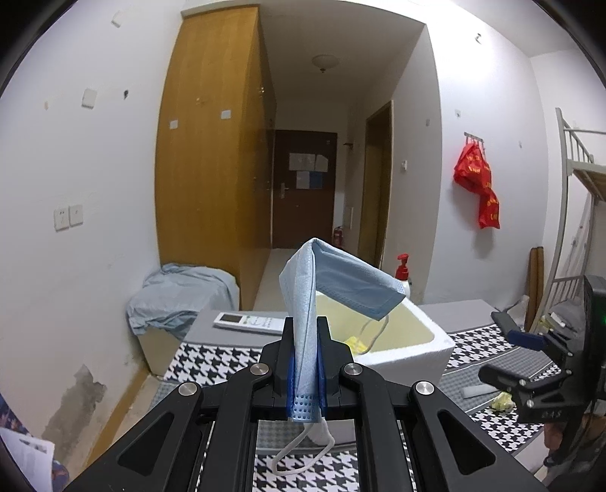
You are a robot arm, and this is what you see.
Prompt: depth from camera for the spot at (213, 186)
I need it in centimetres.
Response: About 129.0 centimetres.

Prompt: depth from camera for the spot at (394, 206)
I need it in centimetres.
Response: About 198.0 centimetres.

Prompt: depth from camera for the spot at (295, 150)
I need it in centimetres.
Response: About 356.6 centimetres.

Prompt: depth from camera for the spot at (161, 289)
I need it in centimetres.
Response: About 115.8 centimetres.

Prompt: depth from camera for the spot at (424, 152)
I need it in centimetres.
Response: About 141.2 centimetres.

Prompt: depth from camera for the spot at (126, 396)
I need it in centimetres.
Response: About 83.5 centimetres.

